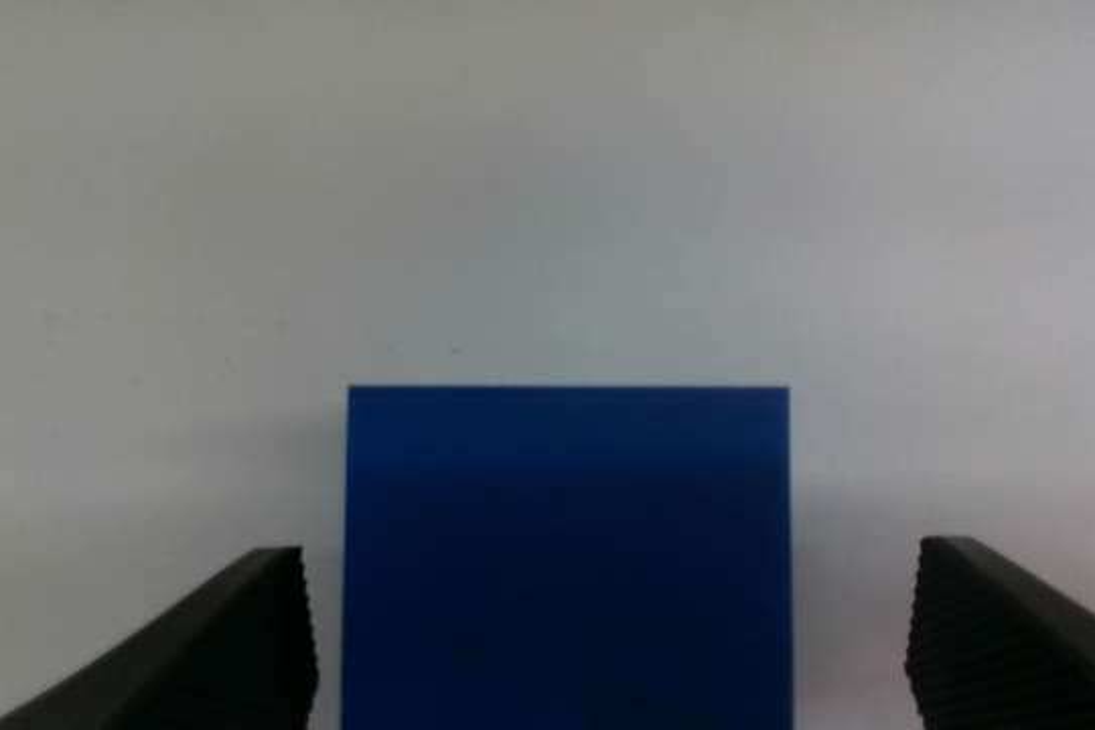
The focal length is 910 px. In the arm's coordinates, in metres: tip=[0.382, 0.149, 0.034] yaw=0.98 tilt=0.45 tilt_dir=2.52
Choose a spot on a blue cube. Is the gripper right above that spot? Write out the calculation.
Blue cube: pixel (566, 548)
Spot straight below the gripper: (624, 616)
Gap right in the picture: about -0.007 m
Gap up in the picture: about 0.011 m
Picture right, in the arm's axes = (cos(yaw), sin(yaw)) = (cos(0.98), sin(0.98)) = (0.557, 0.830)
Picture up, in the arm's axes = (-sin(yaw), cos(yaw)) = (-0.830, 0.557)
Move = gap right * picture right + gap up * picture up = -0.007 * (0.557, 0.830) + 0.011 * (-0.830, 0.557) = (-0.013, 0.000) m
Goal = tip + move = (0.382, 0.149) + (-0.013, 0.000) = (0.369, 0.149) m
Length of the move = sqrt((-0.013)^2 + 0.000^2) = 0.013 m
Lined up (within 0.02 m)? 0.013 < 0.02, so yes
